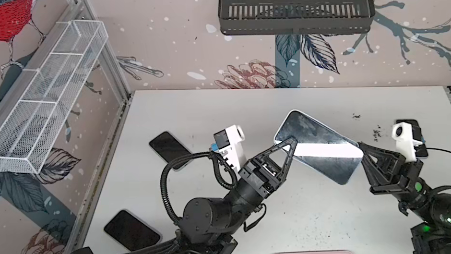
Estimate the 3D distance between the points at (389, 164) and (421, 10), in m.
0.644
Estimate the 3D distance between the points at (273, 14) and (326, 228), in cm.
65.5
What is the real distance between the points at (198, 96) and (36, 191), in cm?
58.9
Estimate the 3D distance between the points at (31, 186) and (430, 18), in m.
1.188
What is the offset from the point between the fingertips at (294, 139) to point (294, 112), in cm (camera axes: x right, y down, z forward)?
0.0, -4.8, -0.1
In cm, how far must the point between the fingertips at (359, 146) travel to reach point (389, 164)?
6.4
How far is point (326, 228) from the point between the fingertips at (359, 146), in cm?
37.2
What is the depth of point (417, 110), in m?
1.204
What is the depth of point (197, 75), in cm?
124.8
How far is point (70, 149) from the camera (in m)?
0.977
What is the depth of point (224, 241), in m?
0.610
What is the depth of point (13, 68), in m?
0.778
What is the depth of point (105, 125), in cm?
119.3
